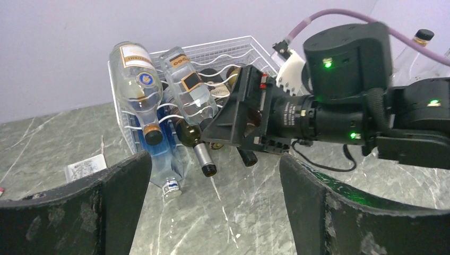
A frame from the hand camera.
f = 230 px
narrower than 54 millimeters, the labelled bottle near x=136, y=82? no
